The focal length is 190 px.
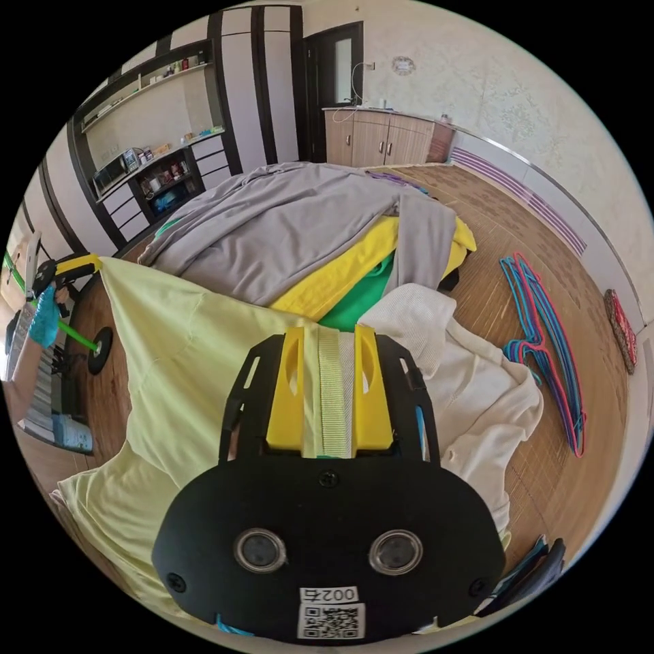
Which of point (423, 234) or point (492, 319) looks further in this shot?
point (492, 319)

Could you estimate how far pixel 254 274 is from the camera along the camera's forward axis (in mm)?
304

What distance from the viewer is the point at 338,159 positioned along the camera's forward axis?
172.1 cm

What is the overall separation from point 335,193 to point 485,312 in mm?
474

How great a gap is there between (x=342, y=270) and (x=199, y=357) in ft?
0.770

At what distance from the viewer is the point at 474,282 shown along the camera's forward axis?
14.87 inches

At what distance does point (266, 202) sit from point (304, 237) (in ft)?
0.679

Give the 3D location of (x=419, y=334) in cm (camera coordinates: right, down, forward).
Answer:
(12.1, 0.6, 23.8)

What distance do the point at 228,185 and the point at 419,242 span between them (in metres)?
0.631

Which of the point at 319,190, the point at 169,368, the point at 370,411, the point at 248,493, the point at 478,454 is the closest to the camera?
the point at 248,493

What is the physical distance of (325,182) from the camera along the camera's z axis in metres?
0.476

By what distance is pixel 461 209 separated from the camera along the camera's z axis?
61.6cm

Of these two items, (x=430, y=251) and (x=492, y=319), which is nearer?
(x=430, y=251)

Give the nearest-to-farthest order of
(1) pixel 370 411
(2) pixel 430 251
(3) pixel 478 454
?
(1) pixel 370 411
(3) pixel 478 454
(2) pixel 430 251

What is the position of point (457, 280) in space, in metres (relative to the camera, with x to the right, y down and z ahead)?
(0.278, -0.107, 0.348)

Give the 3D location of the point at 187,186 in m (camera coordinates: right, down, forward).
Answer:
(-2.204, -2.237, 1.949)

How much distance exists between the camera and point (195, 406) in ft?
0.629

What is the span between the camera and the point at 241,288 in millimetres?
287

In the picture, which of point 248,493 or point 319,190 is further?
point 319,190

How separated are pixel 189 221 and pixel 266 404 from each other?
0.622 metres

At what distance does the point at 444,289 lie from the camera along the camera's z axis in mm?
338

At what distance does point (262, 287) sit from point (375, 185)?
0.427 meters

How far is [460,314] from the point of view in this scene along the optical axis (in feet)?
1.077
